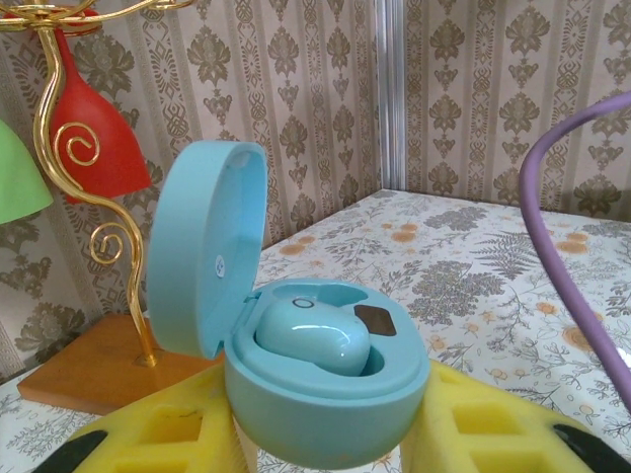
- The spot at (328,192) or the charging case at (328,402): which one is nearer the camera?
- The charging case at (328,402)
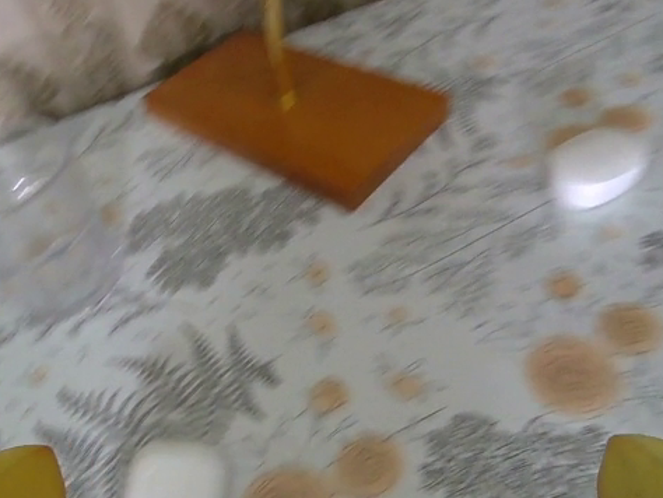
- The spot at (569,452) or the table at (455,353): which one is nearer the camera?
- The spot at (569,452)
